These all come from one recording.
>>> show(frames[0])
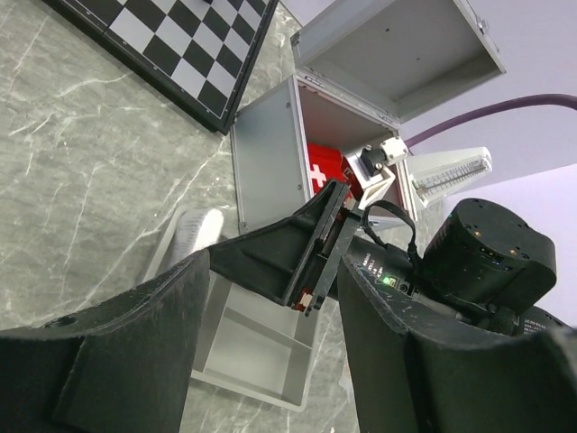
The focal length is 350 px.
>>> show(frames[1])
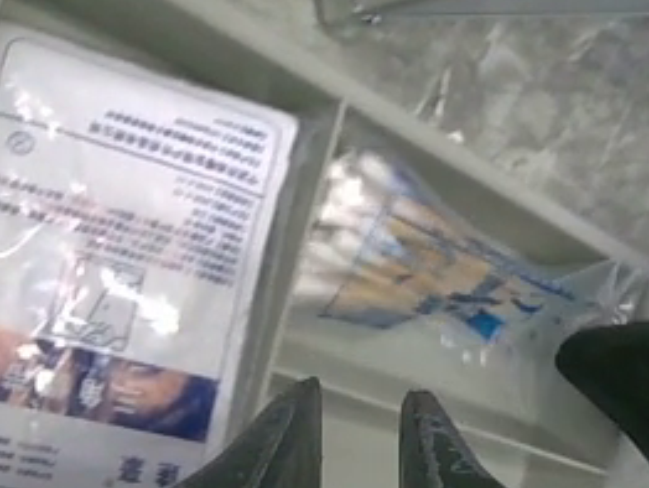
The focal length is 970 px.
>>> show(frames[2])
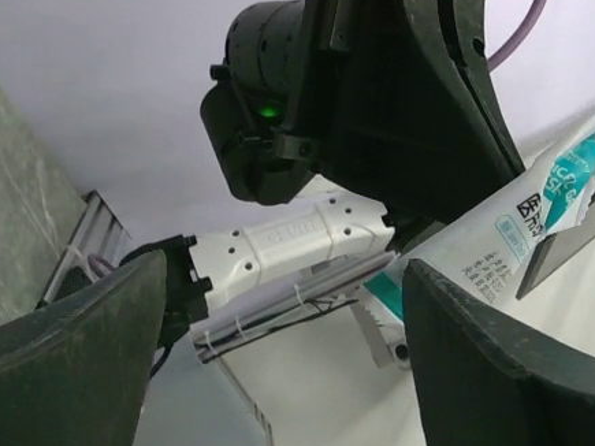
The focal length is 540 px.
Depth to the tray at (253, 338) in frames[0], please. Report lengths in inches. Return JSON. {"estimate_in": 16.3}
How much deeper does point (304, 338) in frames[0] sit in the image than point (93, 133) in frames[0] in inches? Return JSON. {"estimate_in": 4.9}
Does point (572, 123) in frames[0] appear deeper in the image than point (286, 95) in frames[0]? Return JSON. {"estimate": true}
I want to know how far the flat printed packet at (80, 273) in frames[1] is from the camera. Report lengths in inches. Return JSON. {"estimate_in": 7.9}
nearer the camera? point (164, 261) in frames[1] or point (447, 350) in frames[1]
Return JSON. {"estimate": "point (164, 261) in frames[1]"}
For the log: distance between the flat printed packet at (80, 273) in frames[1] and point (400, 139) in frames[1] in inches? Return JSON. {"estimate_in": 3.7}
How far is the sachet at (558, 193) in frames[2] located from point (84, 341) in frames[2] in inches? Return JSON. {"estimate_in": 4.9}
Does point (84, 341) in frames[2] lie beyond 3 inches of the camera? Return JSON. {"estimate": true}
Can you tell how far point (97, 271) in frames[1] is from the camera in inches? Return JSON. {"estimate_in": 8.0}
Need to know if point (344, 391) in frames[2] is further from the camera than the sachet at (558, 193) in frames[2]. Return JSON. {"estimate": true}
